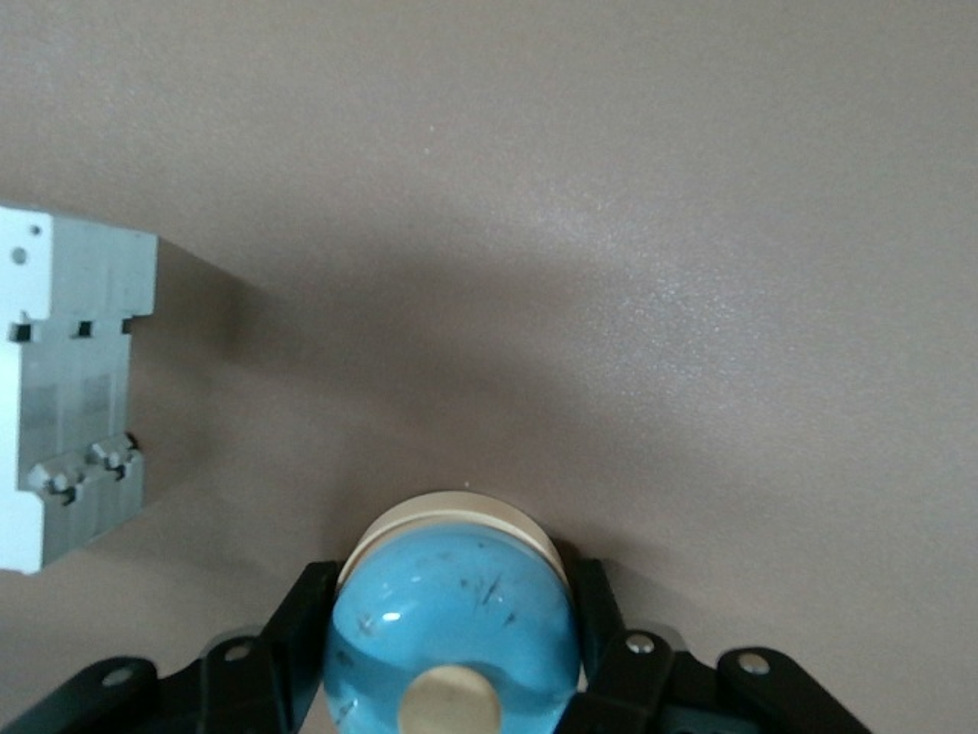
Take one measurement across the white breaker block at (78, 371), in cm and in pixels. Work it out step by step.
True size ~ 7.2 cm
Opposite edges: (78, 220), (78, 545)
Size in pixels = 545 - 220 = 325 px
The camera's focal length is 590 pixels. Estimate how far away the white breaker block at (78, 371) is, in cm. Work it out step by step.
Distance from the camera = focal length * true size / size in pixels = 590 * 7.2 / 325 = 13.1 cm
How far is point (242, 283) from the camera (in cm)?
14.5
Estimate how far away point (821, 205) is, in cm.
14.2
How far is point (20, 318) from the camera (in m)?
0.11
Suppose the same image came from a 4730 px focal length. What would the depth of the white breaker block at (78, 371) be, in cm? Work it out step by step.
Distance from the camera = focal length * true size / size in pixels = 4730 * 7.2 / 325 = 104.8 cm
